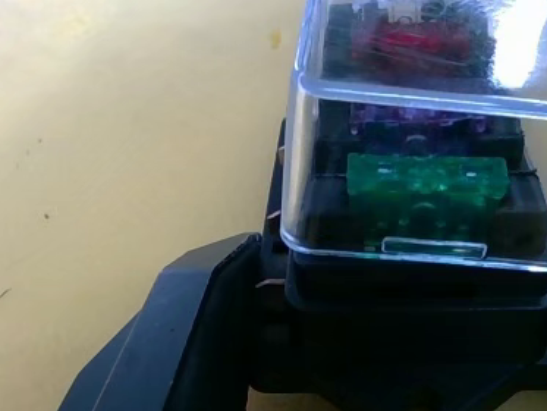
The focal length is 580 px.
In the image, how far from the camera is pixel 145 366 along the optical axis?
64mm

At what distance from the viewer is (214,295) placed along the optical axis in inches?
2.92

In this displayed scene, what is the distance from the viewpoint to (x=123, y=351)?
2.63 inches

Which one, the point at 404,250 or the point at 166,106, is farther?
the point at 166,106

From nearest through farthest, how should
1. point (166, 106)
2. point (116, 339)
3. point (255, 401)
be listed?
point (116, 339), point (255, 401), point (166, 106)

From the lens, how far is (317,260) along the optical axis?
7.5cm

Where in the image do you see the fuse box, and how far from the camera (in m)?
(411, 339), 0.078 m

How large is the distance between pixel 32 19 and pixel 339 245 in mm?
196

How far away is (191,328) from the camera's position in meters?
0.068

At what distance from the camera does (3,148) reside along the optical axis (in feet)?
0.538

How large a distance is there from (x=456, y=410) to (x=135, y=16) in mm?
183

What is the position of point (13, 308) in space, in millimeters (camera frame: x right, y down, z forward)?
(-50, 20, 120)

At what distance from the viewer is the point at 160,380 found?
0.063 metres

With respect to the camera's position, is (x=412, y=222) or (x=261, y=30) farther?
(x=261, y=30)

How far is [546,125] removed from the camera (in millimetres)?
67

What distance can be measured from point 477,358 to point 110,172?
0.332ft

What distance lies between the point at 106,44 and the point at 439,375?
0.165 m

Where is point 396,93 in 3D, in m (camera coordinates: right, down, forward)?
(0.015, -0.013, 0.067)
